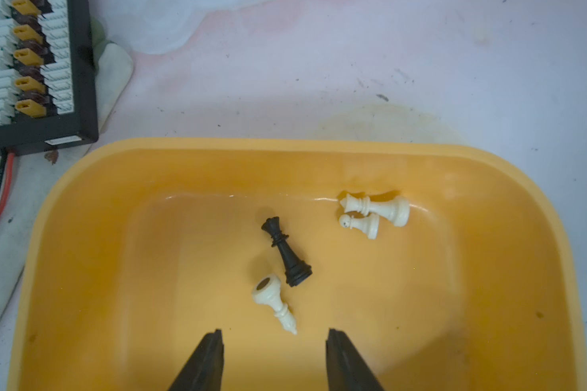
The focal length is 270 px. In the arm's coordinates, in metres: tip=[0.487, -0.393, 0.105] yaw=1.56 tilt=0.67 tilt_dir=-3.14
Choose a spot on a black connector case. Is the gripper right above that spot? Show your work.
Black connector case: pixel (30, 55)
Spot straight below the gripper: (276, 308)
Offset right in the picture ≈ -0.159 m
Offset up in the picture ≈ 0.150 m
Picture right, in the arm's axes = (cos(yaw), sin(yaw)) = (cos(1.56), sin(1.56)) = (0.011, 1.000)
Picture up, in the arm's axes = (-sin(yaw), cos(yaw)) = (-1.000, 0.011)
Move = offset right × picture right + offset up × picture up = -0.159 × (0.011, 1.000) + 0.150 × (-1.000, 0.011) = (-0.152, -0.157) m
Target = tip + move = (0.487, -0.393) + (-0.152, -0.157) = (0.335, -0.550) m
Distance to move = √((-0.152)² + (-0.157)²) = 0.219 m
Lined up (within 0.02 m)? 0.219 ≥ 0.02, so no
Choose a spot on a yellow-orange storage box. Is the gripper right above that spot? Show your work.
Yellow-orange storage box: pixel (270, 144)
Spot straight below the gripper: (276, 308)
Offset right in the picture ≈ -0.002 m
Offset up in the picture ≈ 0.079 m
Picture right, in the arm's axes = (cos(yaw), sin(yaw)) = (cos(1.56), sin(1.56)) = (0.011, 1.000)
Picture up, in the arm's axes = (-sin(yaw), cos(yaw)) = (-1.000, 0.011)
Move = offset right × picture right + offset up × picture up = -0.002 × (0.011, 1.000) + 0.079 × (-1.000, 0.011) = (-0.079, -0.001) m
Target = tip + move = (0.487, -0.393) + (-0.079, -0.001) = (0.408, -0.394) m
Distance to move = √((-0.079)² + (-0.001)²) = 0.079 m
Lined up (within 0.02 m)? 0.079 ≥ 0.02, so no
